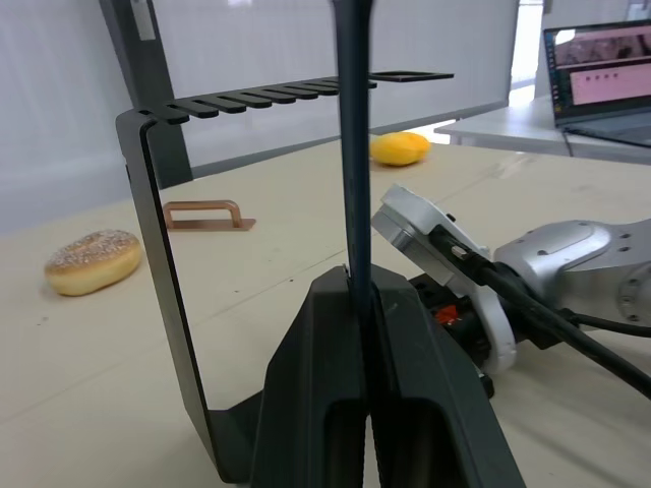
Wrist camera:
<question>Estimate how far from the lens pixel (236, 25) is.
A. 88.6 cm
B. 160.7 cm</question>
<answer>A. 88.6 cm</answer>
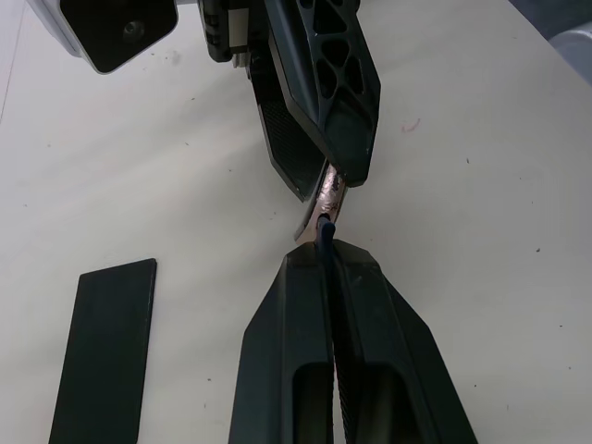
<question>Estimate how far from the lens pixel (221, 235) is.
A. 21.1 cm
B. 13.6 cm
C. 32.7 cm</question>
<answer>A. 21.1 cm</answer>
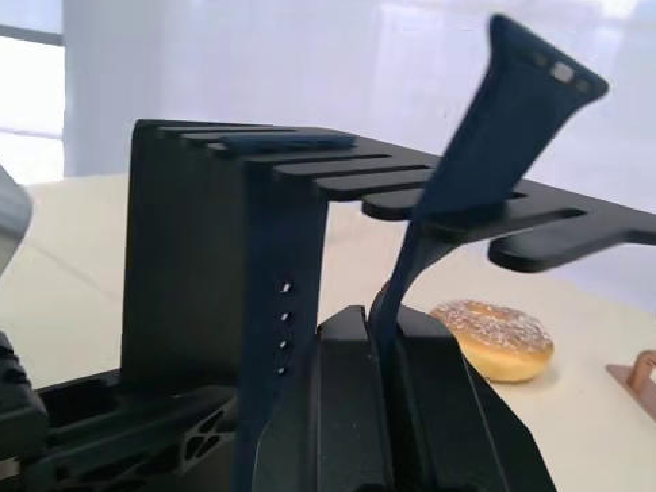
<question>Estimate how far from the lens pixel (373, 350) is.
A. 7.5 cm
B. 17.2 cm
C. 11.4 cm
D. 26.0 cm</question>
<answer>A. 7.5 cm</answer>
